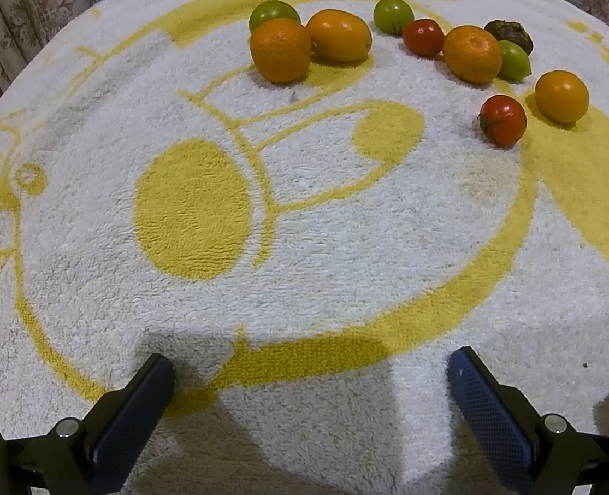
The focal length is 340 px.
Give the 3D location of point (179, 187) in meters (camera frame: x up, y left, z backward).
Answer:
(0.027, 0.056, -0.142)

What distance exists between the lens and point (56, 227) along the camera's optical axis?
0.14m

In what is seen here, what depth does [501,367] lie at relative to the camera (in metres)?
0.10

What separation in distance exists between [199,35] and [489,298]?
0.809 ft

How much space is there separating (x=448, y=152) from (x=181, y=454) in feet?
0.56

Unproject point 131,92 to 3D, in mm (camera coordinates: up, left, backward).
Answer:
(101, 111, -179)

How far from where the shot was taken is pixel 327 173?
5.65 inches

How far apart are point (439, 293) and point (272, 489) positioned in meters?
0.09

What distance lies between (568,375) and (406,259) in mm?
86

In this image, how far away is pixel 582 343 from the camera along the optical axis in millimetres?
101

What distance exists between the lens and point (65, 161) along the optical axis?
0.16 metres

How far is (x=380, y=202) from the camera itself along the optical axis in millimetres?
136

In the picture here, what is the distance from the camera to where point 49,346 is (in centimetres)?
10.9

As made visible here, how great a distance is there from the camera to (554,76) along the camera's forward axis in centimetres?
14.3

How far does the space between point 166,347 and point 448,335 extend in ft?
0.33

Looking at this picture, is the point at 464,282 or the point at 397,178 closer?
the point at 464,282

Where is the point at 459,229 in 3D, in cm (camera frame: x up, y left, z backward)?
(0.8, -6.4, -12.8)

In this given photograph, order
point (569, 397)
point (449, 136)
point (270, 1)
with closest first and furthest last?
point (569, 397) < point (449, 136) < point (270, 1)

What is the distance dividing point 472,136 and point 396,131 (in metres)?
0.04

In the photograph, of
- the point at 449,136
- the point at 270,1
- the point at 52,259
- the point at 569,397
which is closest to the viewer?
the point at 569,397

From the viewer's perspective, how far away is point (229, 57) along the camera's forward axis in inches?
7.47

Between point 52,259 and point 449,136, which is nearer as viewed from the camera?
point 52,259

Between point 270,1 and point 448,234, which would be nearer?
point 448,234
